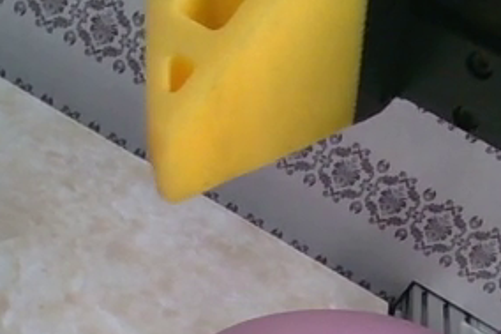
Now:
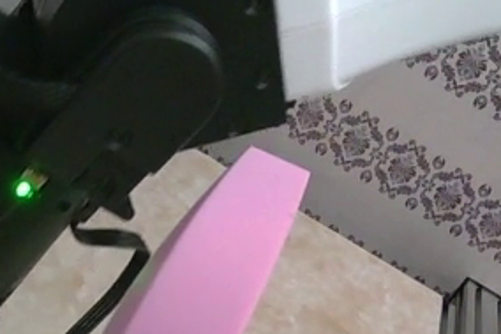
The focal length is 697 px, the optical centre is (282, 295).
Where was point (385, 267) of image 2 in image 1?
[330, 274]
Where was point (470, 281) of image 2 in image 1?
[415, 285]
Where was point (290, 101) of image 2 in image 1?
moved
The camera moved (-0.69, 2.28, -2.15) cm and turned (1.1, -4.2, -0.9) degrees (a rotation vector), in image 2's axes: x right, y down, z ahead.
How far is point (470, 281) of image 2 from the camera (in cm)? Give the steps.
In image 1: (415, 285)
Lens distortion: small
Without the rotation = (415, 285) rotated by (-1.1, 4.2, 0.9) degrees = (469, 301)
Parallax in y = 301 - 281 = 20 px
Pixels from centre = 301 - 295 = 6 px
Depth = (focal length * move down - pixels from centre * move ahead) / parallax = (697 * 2.28 - 6 * (-2.15)) / 20 = (1589.16 - (-12.9)) / 20 = 1602.06 / 20 = 80.1 cm
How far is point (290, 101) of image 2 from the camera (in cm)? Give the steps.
In image 1: it moved, so can't triangulate
Estimated depth: about 21.1 cm
